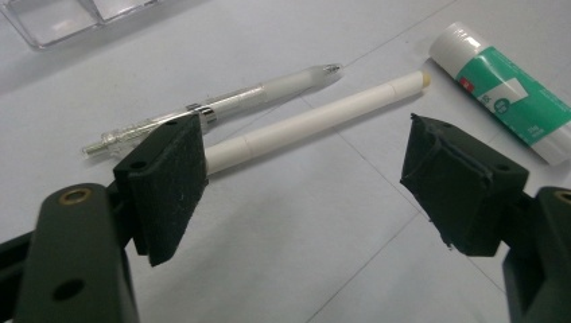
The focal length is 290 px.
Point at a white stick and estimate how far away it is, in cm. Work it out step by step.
Pixel: (317, 119)
Edge pixels: (313, 109), (321, 132)
Size in the image = √((321 − 313)² + (132 − 109)²) = 24 px
Real size ≈ 1.3 cm
Depth = focal length × real size / size in the image = 290 × 1.3 / 24 = 15.7 cm
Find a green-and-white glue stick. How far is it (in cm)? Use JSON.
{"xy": [509, 90], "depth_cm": 15.8}
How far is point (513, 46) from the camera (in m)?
0.210
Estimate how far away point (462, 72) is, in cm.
17.3
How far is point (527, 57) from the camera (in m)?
0.206
